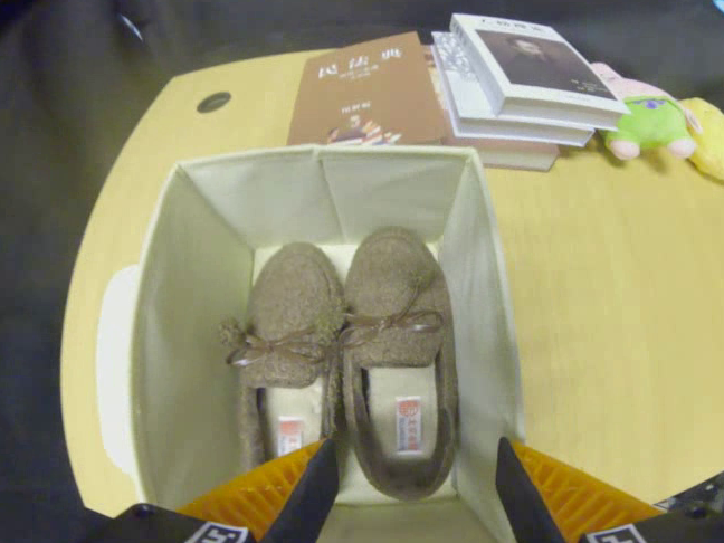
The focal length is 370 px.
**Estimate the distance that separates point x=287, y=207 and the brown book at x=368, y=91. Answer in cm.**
22.0 centimetres

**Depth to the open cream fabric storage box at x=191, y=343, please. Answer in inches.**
Depth: 9.4 inches.

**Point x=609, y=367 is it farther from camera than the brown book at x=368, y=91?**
no

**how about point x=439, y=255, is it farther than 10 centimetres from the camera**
yes

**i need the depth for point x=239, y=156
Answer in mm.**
Around 214 millimetres.

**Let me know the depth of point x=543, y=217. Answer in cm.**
It's 37.4 centimetres away.

